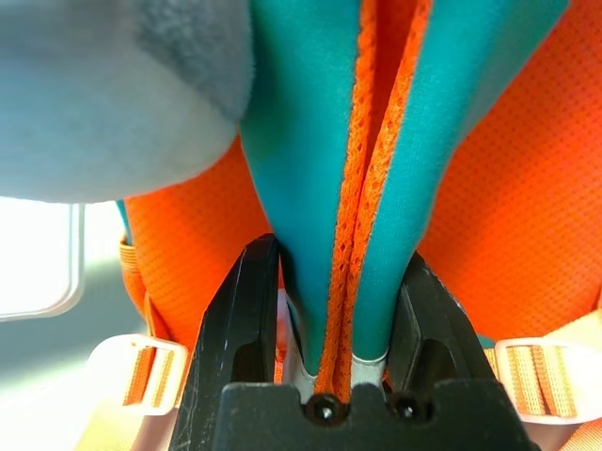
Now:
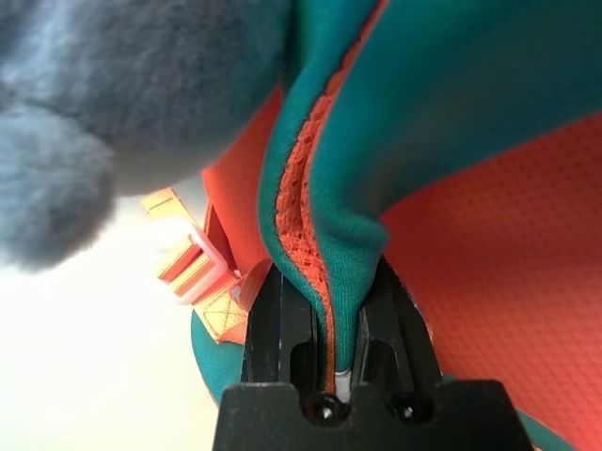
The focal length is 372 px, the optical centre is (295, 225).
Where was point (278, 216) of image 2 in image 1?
moved
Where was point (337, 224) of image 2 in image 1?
moved
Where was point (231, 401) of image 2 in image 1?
on the gripper
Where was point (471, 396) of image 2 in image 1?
on the gripper
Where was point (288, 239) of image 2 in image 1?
moved
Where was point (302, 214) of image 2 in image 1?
moved
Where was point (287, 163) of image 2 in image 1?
moved
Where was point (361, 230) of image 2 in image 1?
moved
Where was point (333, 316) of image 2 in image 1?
moved
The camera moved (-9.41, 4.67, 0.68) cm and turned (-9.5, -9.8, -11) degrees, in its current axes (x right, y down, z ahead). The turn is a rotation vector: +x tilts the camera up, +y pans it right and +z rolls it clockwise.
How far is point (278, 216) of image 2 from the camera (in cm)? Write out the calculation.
Match in image 1: it moved, so can't triangulate
Estimated depth ≈ 8.4 cm
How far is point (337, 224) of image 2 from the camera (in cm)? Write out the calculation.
Match in image 1: it moved, so can't triangulate
Estimated depth ≈ 8.1 cm
